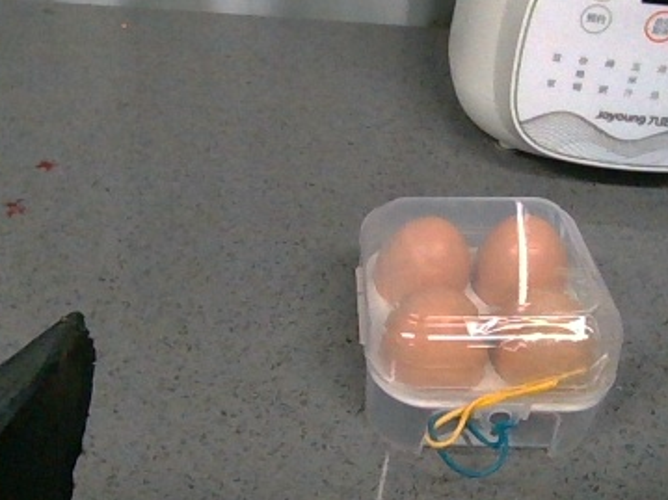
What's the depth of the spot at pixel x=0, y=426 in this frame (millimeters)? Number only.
77
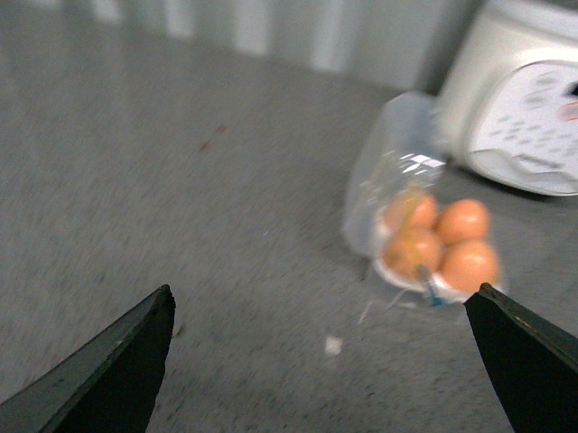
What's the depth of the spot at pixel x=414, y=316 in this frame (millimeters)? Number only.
273
